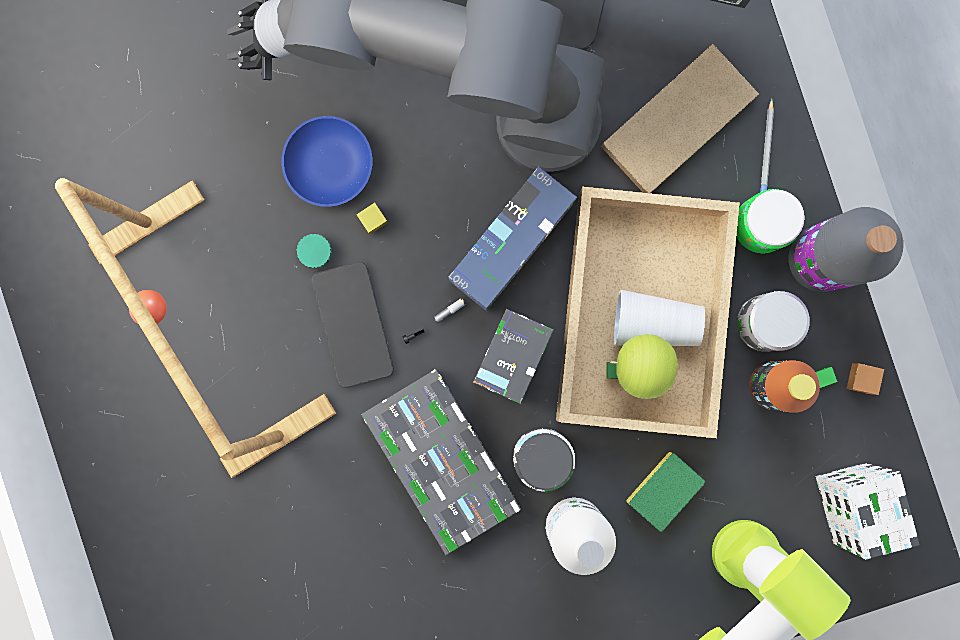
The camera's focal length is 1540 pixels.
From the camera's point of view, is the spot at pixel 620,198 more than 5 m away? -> no
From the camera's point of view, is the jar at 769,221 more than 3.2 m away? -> no
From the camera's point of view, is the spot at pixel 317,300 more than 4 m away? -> no
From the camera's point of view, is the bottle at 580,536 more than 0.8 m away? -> yes
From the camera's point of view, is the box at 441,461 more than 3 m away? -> no
